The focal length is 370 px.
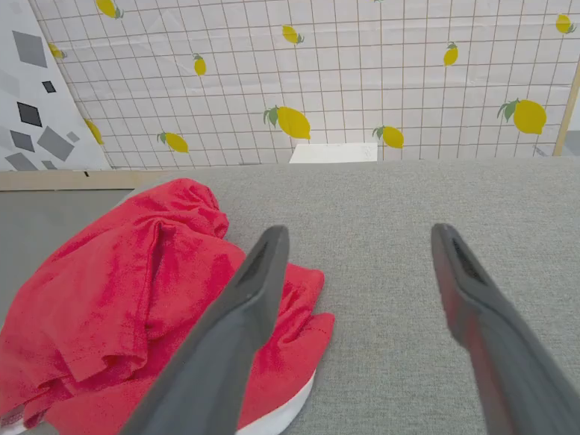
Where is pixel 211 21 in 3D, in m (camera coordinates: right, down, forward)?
(-0.172, -0.435, 0.823)

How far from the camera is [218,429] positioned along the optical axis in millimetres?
66

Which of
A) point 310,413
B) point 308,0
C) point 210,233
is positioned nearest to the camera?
point 310,413

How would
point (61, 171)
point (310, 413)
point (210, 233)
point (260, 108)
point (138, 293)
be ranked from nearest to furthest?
1. point (310, 413)
2. point (138, 293)
3. point (210, 233)
4. point (260, 108)
5. point (61, 171)

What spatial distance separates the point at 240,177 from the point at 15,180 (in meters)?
1.141

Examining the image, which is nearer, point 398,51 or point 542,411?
point 542,411

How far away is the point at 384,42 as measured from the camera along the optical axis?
2.527ft

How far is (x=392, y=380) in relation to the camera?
21.1 cm

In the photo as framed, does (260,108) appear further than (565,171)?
Yes

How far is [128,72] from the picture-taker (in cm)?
94.1

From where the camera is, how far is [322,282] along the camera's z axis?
26.7 cm

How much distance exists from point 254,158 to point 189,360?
3.210 ft

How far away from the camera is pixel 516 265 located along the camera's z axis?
0.254 m

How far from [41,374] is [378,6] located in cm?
80.0

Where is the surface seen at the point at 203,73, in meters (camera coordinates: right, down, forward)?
(-0.205, -0.347, 0.903)

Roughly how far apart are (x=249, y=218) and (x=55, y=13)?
85.4 centimetres

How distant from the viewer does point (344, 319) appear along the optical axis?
25.0 centimetres

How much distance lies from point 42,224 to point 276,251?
4.045ft

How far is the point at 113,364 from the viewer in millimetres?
224

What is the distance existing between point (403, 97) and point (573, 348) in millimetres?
742

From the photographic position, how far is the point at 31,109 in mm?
1065

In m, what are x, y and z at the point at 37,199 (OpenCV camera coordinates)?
(-0.783, -0.058, 1.244)

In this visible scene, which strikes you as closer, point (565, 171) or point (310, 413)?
point (310, 413)
